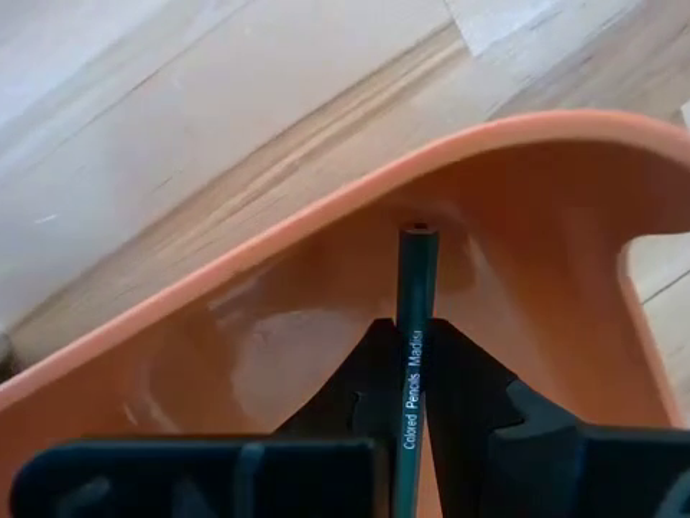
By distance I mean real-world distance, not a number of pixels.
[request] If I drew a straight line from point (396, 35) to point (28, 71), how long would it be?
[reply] 0.089 m.
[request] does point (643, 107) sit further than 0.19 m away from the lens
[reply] No.
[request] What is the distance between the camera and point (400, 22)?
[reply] 0.117 m.
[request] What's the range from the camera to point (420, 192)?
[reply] 0.128 m.
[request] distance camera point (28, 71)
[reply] 0.114 m.
